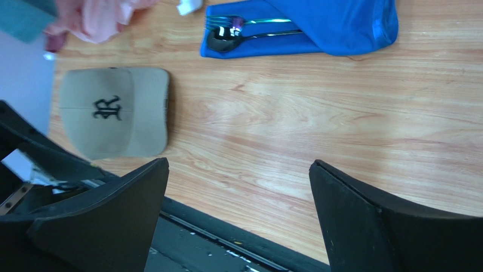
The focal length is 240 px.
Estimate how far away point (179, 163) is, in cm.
42.2
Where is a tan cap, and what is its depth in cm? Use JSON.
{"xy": [113, 119], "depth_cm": 42.0}
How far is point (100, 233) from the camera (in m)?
0.079
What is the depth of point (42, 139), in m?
0.248
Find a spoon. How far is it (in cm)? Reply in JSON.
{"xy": [222, 40], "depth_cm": 34.7}
